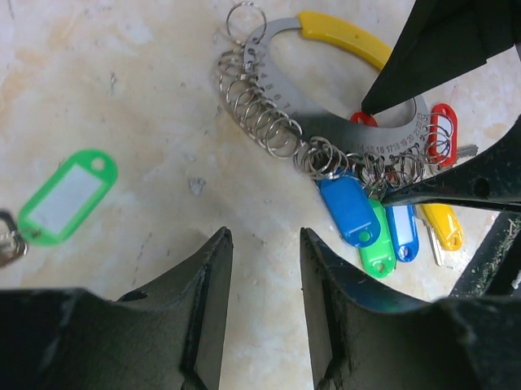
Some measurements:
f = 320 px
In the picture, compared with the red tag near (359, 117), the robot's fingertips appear lower.
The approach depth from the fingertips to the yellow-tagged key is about 45 mm.
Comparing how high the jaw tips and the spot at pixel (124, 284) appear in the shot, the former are higher.
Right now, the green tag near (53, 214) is 95 mm from the gripper tips.
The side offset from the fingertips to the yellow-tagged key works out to 116 mm right.
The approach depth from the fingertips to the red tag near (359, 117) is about 88 mm.
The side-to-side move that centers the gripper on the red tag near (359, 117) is 59 mm right.
